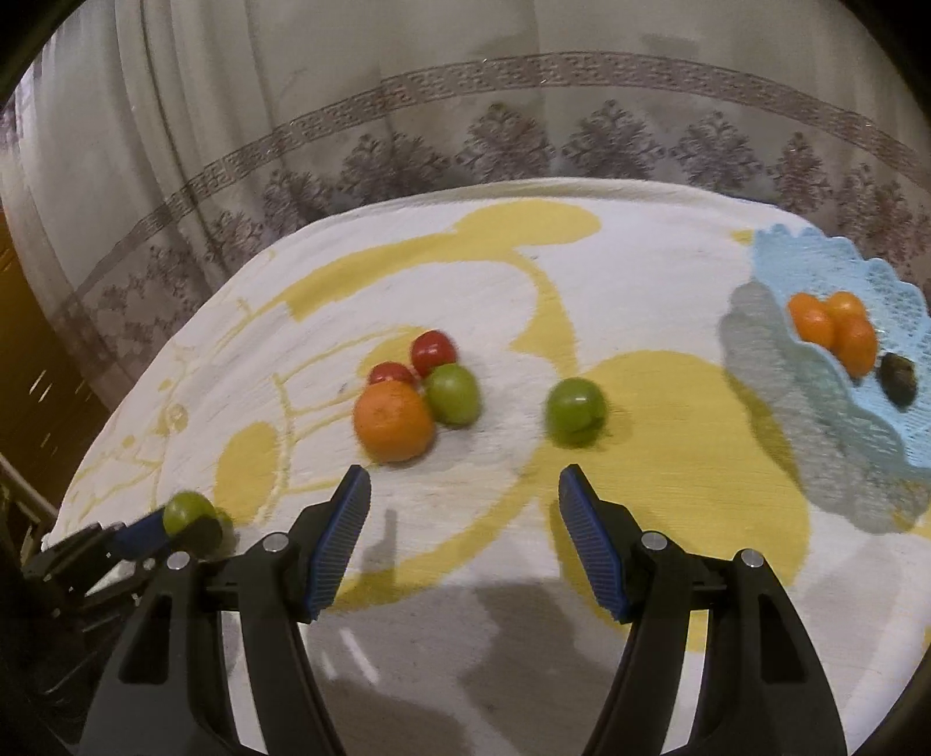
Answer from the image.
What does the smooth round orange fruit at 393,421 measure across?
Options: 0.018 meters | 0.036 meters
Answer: 0.036 meters
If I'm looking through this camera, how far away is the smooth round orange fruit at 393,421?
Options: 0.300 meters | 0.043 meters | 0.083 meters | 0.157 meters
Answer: 0.157 meters
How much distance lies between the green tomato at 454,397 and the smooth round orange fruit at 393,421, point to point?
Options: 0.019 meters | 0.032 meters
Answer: 0.032 meters
